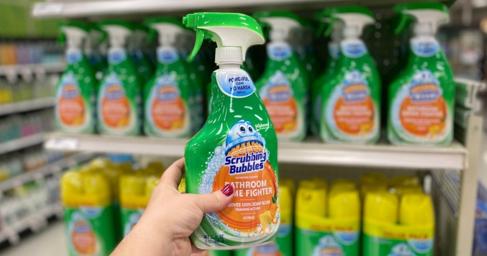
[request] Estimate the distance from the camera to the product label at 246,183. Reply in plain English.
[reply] The product label at 246,183 lies at roughly 0.716 meters from the camera.
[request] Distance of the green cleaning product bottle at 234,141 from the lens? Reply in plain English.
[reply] From the lens, the green cleaning product bottle at 234,141 is about 0.715 meters away.
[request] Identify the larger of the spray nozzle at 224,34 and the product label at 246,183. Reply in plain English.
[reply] Taking the spray nozzle at 224,34 and the product label at 246,183 at their real sizes, the bigger is the product label.
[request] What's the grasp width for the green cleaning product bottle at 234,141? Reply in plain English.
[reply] For the green cleaning product bottle at 234,141, the width is 0.105 meters.
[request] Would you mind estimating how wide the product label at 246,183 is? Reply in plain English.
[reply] The product label at 246,183 is roughly 0.090 meters across.
